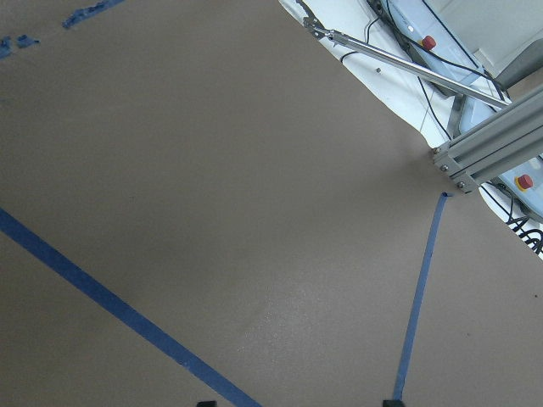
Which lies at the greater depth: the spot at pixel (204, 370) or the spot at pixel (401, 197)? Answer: The spot at pixel (401, 197).
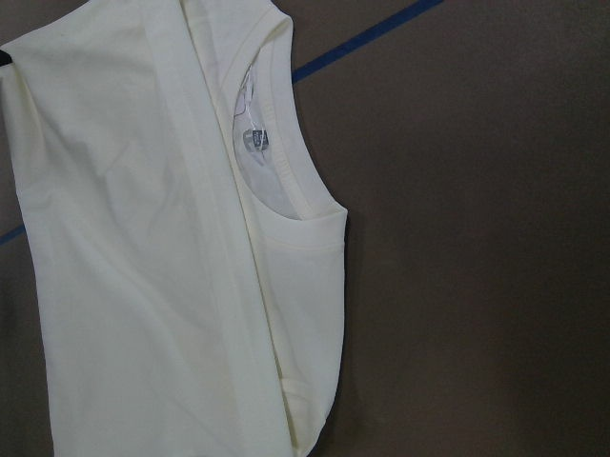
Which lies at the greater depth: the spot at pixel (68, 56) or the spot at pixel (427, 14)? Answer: The spot at pixel (68, 56).
